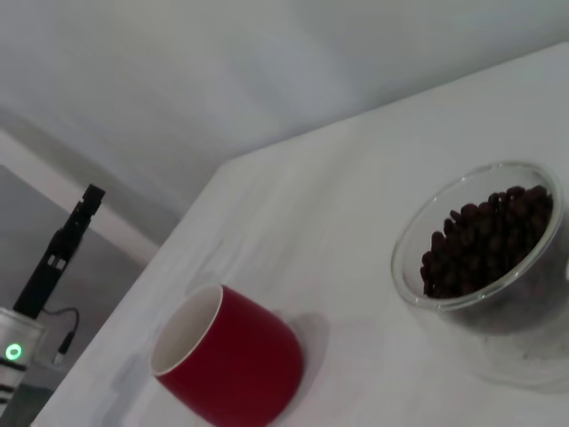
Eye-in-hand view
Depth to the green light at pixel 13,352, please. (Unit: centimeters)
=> around 52.6 cm
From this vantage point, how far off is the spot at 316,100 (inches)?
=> around 26.9 in
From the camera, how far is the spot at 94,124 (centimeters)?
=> around 112.4 cm
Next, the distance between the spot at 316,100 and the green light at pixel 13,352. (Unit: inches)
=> around 17.2 in
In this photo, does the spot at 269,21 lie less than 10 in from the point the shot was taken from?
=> nope
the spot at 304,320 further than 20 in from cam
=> nope
